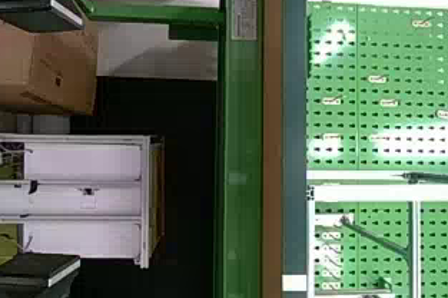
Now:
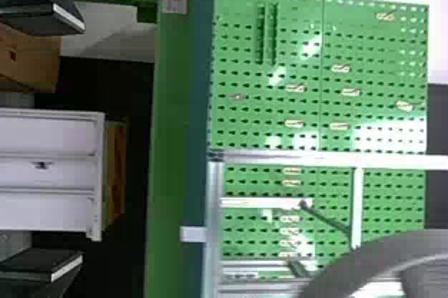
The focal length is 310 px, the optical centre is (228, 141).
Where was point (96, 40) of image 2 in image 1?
[128, 58]
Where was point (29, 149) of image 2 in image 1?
[75, 176]
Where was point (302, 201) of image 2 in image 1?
[343, 217]
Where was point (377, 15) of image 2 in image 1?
[413, 22]
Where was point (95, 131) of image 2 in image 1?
[140, 155]
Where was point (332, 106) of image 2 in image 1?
[370, 118]
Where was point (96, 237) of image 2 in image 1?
[144, 263]
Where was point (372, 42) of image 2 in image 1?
[409, 50]
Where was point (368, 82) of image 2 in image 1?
[407, 91]
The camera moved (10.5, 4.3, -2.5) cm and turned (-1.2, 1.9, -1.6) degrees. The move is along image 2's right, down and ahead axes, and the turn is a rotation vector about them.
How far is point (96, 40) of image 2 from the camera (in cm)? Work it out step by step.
Match in image 1: (128, 58)
Lens distortion: small
With the camera's turn undone = (128, 58) rotated by (1.2, -1.9, 1.6) degrees = (118, 47)
Shift in x = 118 − 96 = 22 px
Pixels from centre = 118 − 228 = -110 px
Depth = (focal length × move right − pixels from centre × move ahead) / shift = (310 × 10.5 − (-110) × (-2.5)) / 22 = (3255 − 275) / 22 = 2980 / 22 = 135.5 cm
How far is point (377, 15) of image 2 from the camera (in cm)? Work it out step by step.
Match in image 1: (413, 22)
Lens distortion: small
With the camera's turn undone = (413, 22) rotated by (1.2, -1.9, 1.6) degrees = (404, 22)
Shift in x = 404 − 377 = 27 px
Pixels from centre = 404 − 228 = 176 px
Depth = (focal length × move right − pixels from centre × move ahead) / shift = (310 × 10.5 − 176 × (-2.5)) / 27 = (3255 − (-440)) / 27 = 3695 / 27 = 136.9 cm
